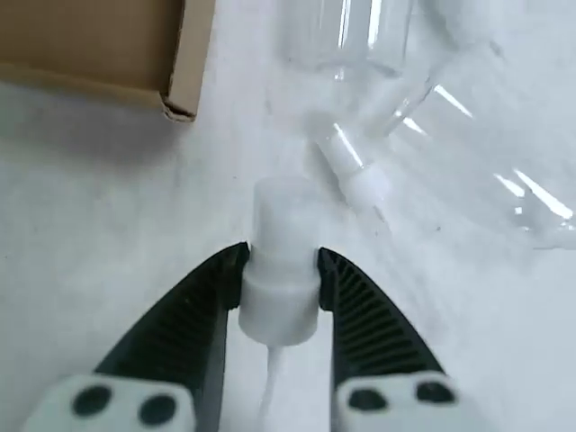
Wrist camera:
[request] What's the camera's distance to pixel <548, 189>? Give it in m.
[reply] About 0.215 meters from the camera.
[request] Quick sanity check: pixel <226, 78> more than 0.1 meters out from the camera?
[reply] Yep
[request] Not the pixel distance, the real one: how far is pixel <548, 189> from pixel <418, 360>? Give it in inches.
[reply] About 6.8 inches.
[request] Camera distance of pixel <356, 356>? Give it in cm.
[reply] It's roughly 9.2 centimeters from the lens.
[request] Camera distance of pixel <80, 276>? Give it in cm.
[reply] It's 21.7 centimeters away.
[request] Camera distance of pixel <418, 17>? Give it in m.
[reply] I'd estimate 0.205 meters.
